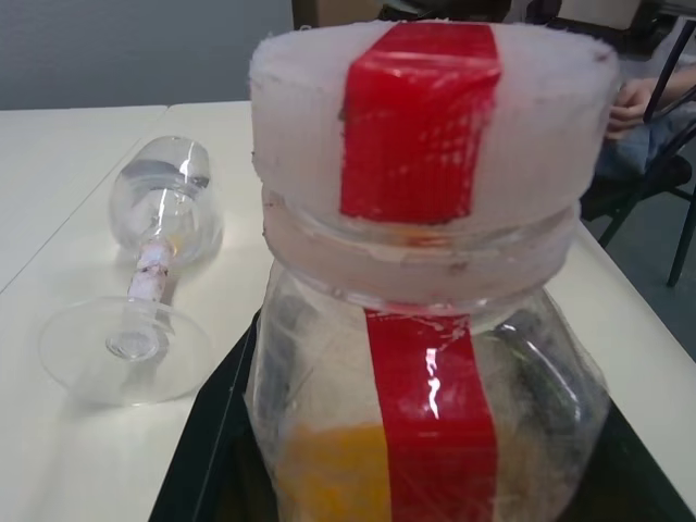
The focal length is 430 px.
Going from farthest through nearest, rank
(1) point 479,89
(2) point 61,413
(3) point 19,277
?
(3) point 19,277, (2) point 61,413, (1) point 479,89

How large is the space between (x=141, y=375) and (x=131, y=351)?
16 millimetres

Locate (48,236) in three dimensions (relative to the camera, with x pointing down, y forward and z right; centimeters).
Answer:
(-2.0, 33.2, -23.4)

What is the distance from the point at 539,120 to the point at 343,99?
0.097ft

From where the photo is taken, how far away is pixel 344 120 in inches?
2.51

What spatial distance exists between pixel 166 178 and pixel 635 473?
28.1 centimetres

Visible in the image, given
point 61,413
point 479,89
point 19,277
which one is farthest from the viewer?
point 19,277

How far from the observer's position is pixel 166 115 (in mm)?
562

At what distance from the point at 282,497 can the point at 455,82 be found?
0.07m

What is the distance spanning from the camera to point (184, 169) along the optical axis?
11.22 inches

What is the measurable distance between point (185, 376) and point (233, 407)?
180mm

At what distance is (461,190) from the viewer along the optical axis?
0.07 metres

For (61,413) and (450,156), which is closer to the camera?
(450,156)

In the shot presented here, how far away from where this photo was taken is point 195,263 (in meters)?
0.30

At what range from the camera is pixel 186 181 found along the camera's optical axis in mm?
282

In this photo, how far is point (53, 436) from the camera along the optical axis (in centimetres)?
20.7

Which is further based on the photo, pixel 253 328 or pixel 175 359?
pixel 175 359

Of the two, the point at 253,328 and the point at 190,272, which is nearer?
the point at 253,328

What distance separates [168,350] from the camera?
0.730ft

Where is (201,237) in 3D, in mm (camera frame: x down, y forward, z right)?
(-17, 290, -98)

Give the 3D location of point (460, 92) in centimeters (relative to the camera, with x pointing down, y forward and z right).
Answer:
(-2.4, 6.0, 1.6)

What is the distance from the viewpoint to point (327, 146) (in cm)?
6.6
